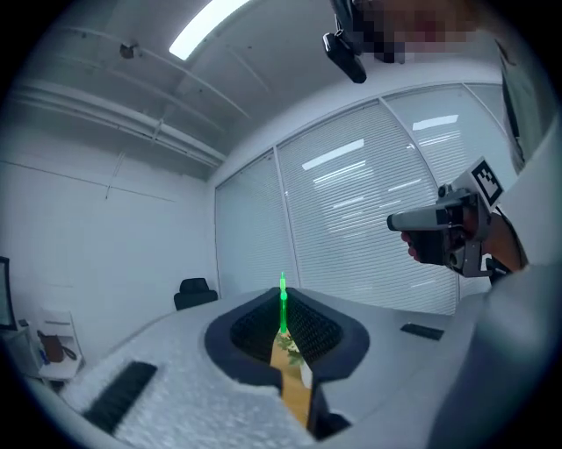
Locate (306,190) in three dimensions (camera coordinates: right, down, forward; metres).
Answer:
(0.195, -0.276, 1.044)

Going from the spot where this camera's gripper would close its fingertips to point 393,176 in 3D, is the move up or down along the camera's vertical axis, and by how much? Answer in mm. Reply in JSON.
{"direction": "up", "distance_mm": 376}

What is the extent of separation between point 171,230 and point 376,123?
94.95 inches

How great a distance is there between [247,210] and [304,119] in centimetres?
113.4

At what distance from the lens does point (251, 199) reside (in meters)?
1.37

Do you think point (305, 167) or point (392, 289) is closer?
point (392, 289)

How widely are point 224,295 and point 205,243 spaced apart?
2.596 ft

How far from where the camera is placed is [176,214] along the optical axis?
1496 millimetres

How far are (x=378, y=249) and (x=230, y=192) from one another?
164.4 centimetres

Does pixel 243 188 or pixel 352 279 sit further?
pixel 243 188

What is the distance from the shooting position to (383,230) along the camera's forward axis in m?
0.72

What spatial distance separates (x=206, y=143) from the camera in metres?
1.96

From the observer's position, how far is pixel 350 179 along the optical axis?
0.86 meters

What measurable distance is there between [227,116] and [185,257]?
2.38 m

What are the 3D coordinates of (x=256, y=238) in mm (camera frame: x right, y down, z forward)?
(-240, 137, 1250)

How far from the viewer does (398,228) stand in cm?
13.5

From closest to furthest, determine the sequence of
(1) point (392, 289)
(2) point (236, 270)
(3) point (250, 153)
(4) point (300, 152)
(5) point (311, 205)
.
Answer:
(1) point (392, 289)
(5) point (311, 205)
(4) point (300, 152)
(2) point (236, 270)
(3) point (250, 153)

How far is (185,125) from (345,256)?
2.87 meters

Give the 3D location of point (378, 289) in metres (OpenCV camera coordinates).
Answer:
(0.608, 0.410, 0.673)

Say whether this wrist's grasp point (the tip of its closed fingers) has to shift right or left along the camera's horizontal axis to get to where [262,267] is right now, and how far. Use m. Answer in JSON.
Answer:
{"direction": "left", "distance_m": 0.189}

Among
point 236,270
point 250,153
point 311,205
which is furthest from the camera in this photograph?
point 250,153

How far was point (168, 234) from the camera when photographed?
52.96 inches

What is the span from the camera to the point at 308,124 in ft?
3.55

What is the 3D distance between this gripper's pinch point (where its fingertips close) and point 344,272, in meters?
0.85

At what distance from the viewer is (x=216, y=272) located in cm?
153.9

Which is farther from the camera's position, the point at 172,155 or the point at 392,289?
the point at 172,155

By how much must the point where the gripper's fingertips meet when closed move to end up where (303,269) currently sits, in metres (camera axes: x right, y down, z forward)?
(0.154, 0.287, 0.854)
